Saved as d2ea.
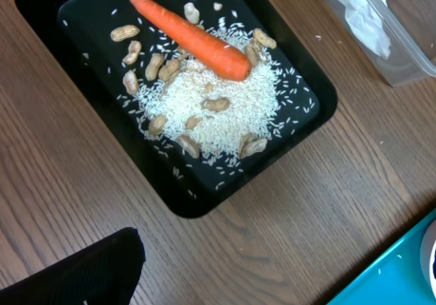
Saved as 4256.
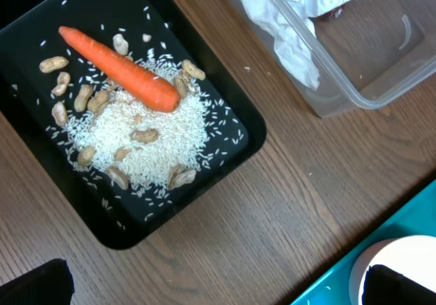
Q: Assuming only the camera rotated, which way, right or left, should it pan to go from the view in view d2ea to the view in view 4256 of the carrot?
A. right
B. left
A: A.
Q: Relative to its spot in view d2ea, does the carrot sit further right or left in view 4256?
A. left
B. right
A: A.
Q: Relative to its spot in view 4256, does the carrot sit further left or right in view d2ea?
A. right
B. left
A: A.
